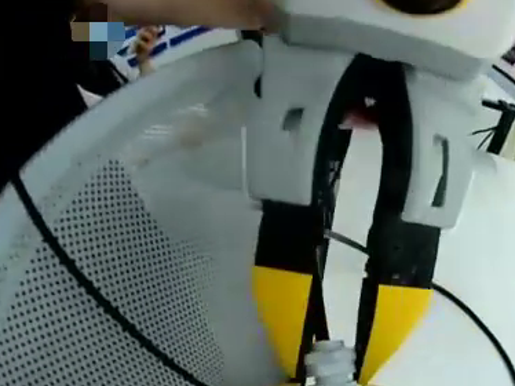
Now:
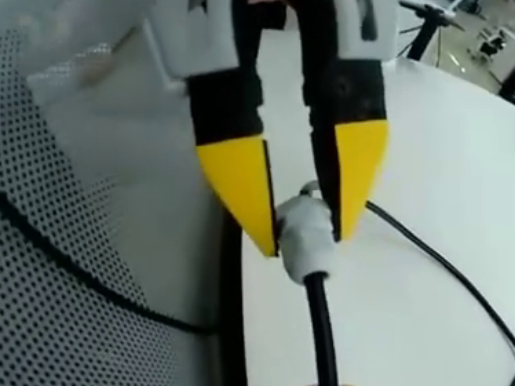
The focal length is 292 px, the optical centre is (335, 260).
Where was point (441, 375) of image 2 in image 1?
out of view
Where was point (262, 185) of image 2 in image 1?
moved
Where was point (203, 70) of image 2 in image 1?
moved
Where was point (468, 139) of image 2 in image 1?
out of view
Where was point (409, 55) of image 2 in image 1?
[489, 149]
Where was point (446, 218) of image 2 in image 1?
[496, 334]
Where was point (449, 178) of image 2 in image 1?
[507, 292]
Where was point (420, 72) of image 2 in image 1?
[497, 167]
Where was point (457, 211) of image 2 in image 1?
[509, 327]
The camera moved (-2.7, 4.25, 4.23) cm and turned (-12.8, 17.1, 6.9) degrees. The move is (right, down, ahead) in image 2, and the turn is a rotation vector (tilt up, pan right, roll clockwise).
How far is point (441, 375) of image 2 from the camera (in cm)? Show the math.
Match in image 1: out of view, so can't triangulate
Depth ≈ 21.9 cm
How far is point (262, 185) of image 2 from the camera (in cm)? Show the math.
Match in image 1: it moved, so can't triangulate
Depth ≈ 9.0 cm
